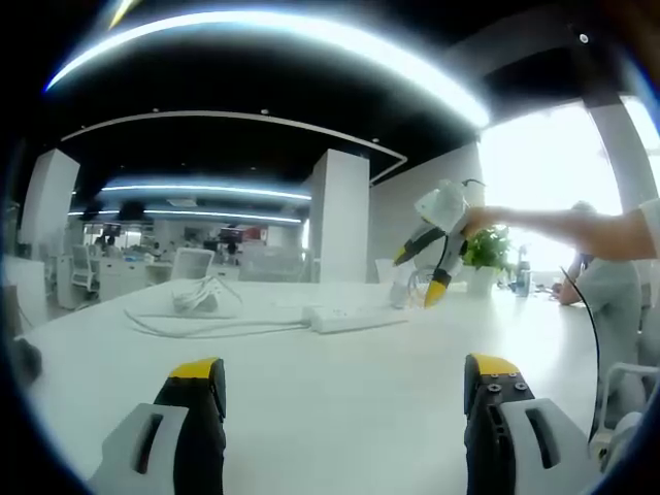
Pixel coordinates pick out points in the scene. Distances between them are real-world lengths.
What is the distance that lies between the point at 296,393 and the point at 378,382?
0.078 meters

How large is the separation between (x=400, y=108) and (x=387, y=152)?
3.036ft

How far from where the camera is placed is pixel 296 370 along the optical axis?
0.640 feet

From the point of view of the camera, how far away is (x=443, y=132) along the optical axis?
2112 millimetres

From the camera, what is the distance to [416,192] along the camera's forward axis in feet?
9.370

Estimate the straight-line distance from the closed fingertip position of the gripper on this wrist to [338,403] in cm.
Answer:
6.7

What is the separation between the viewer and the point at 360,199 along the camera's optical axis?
3.199 metres

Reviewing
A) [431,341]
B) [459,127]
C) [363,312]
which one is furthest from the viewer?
[459,127]

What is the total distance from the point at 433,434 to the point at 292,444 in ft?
0.305

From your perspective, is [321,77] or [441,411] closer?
[441,411]

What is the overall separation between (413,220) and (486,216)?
272.1 cm

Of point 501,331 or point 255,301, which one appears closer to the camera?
point 501,331

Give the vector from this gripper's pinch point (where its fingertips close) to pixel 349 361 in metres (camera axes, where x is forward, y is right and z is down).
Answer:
(0.102, 0.014, 0.063)

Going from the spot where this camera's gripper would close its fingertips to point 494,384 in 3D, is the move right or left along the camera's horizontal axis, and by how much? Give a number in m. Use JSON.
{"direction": "right", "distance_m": 0.068}

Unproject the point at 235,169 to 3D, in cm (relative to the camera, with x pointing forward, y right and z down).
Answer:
(373.1, -204.3, -178.4)

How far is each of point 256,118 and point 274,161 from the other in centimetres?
127.7

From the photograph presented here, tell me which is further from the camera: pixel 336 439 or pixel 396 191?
pixel 396 191

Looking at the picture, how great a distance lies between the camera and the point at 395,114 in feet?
6.865

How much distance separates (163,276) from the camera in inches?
65.38

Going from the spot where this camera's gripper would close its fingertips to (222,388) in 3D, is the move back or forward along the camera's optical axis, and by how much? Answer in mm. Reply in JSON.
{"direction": "back", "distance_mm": 35}

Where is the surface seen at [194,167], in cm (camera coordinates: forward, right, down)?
(339.2, -288.6, -184.2)

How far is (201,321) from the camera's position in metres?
0.283

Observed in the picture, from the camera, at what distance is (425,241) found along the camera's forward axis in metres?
0.402

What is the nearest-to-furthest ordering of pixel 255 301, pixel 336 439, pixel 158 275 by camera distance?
pixel 336 439 → pixel 255 301 → pixel 158 275

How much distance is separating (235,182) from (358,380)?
188.73 inches

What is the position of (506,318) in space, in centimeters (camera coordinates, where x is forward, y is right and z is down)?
(39.2, 39.7, 13.8)

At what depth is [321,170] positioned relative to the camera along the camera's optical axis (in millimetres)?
3180
